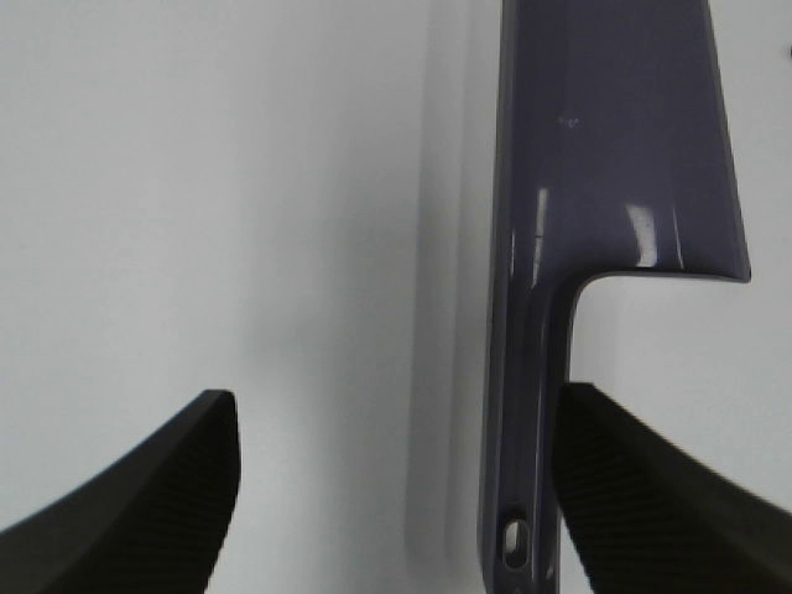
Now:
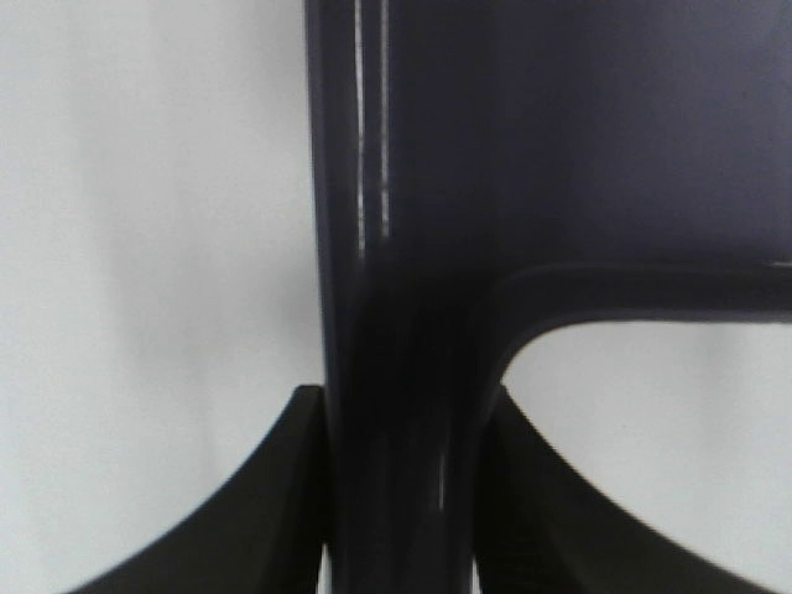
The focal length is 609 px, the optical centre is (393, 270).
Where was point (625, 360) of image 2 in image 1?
[651, 346]
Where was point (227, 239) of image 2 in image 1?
[398, 241]
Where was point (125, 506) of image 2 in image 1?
[305, 430]
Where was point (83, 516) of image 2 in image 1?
[274, 436]
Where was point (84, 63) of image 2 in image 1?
[327, 126]
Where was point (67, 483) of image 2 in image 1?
[267, 408]
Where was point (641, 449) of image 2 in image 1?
[663, 413]
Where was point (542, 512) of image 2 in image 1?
on the gripper
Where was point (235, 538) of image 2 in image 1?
on the gripper
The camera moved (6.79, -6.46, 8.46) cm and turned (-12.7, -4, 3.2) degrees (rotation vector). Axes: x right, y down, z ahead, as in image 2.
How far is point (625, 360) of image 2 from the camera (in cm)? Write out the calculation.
In image 1: (651, 346)
Lens distortion: small
Without the rotation = (651, 346) rotated by (12.7, 4, -3.2) degrees = (703, 194)
Disparity in y = 194 − 360 = -166 px
Pixels from centre = 194 − 270 = -76 px
Depth = (focal length × move down − pixels from centre × move ahead) / disparity = (609 × (-6.46) − (-76) × 8.46) / (-166) = (-3934.14 − (-642.96)) / (-166) = -3291.18 / (-166) = 19.8 cm
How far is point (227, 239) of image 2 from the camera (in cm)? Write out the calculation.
In image 1: (398, 241)
Lens distortion: small
Without the rotation = (398, 241) rotated by (12.7, 4, -3.2) degrees = (436, 100)
Disparity in x = 436 − 227 = 209 px
Pixels from centre = 436 − 393 = 43 px
Depth = (focal length × move right − pixels from centre × move ahead) / disparity = (609 × 6.79 − 43 × 8.46) / 209 = (4135.11 − 363.78) / 209 = 3771.33 / 209 = 18.0 cm
